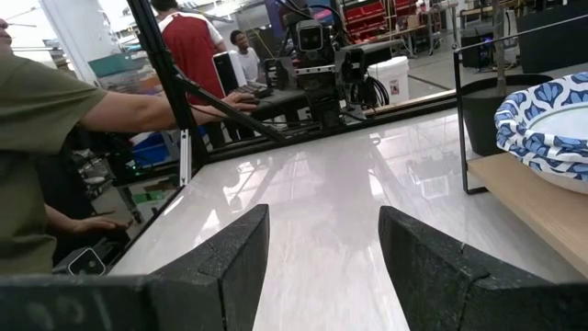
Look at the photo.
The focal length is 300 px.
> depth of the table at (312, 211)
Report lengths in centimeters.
Approx. 46.0 cm.
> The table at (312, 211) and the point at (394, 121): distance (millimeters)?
Approx. 420 mm.
